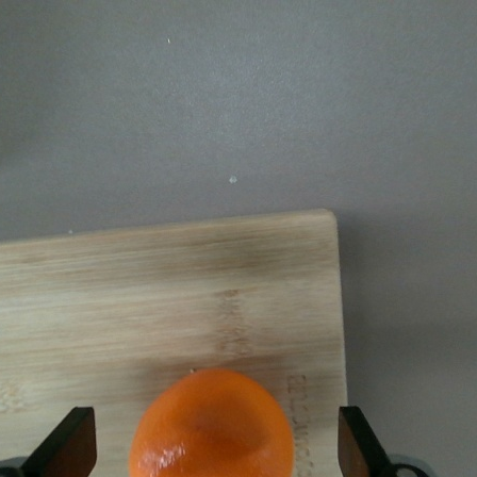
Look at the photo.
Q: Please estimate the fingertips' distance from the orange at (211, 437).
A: 0.8 centimeters
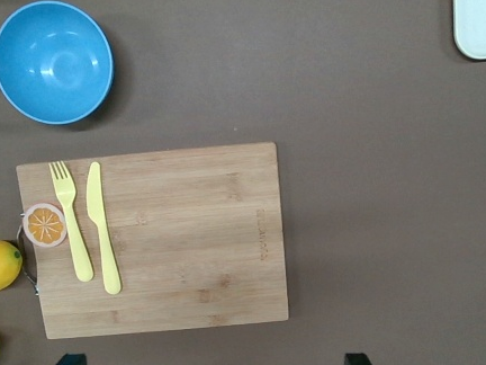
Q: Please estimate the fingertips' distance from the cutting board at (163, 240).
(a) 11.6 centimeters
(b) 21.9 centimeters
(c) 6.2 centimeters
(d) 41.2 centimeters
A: d
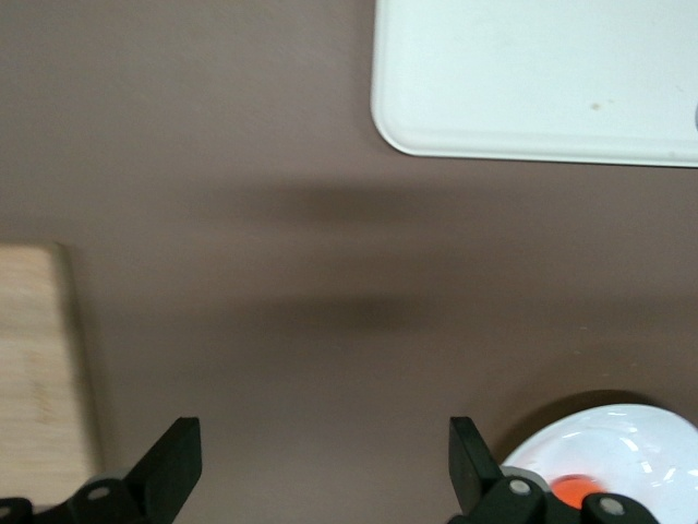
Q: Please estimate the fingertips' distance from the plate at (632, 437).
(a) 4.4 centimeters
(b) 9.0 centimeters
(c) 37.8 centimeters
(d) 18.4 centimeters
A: c
